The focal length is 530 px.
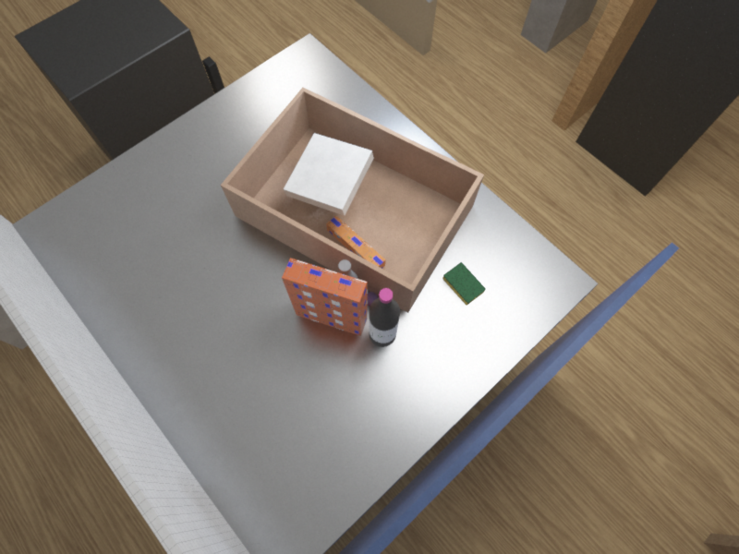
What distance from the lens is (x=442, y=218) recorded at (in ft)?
5.208

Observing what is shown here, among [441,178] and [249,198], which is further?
[441,178]

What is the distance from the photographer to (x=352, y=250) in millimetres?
1523

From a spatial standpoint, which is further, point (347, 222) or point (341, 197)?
point (347, 222)

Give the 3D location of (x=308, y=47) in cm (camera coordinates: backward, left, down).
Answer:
(-185.5, 21.2, -80.6)

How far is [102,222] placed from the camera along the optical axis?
1585 mm

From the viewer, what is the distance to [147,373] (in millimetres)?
1408

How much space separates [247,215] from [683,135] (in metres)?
1.755

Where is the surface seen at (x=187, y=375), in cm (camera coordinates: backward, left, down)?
(-140.6, 48.3, 26.2)

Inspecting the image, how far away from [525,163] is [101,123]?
6.083 ft

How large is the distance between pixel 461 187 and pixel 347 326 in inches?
20.66

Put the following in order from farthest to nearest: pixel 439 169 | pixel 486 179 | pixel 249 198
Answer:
pixel 486 179 → pixel 439 169 → pixel 249 198

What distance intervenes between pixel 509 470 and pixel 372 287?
3.398 feet

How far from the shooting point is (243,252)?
1.546m

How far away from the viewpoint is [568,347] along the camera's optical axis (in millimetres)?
1113

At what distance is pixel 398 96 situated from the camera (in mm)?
2703

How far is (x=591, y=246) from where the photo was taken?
7.784 feet

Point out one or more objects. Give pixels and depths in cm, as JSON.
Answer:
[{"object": "sponge", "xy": [464, 283], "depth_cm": 147.8}, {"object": "bottle", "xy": [383, 319], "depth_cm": 124.7}, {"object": "box", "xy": [327, 296], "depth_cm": 123.8}]
